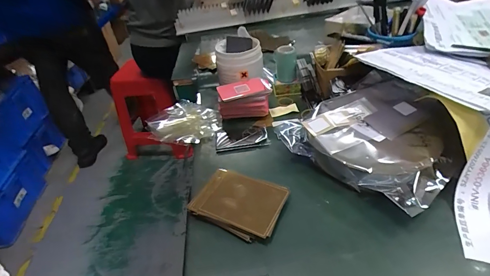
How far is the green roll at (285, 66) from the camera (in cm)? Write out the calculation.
Edge pixels: (285, 45), (285, 83)
True size ~ 7.6 cm
Size in the image = 83 - 45 = 38 px
Focal length ~ 290 px
Distance from the camera = focal length * true size / size in the image = 290 * 7.6 / 38 = 58.0 cm
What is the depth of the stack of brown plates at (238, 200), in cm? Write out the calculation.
Edge pixels: (199, 191), (276, 224)
True size ~ 11.2 cm
Size in the image = sqrt((276 - 199)**2 + (224 - 191)**2) = 84 px
Distance from the camera = focal length * true size / size in the image = 290 * 11.2 / 84 = 38.7 cm
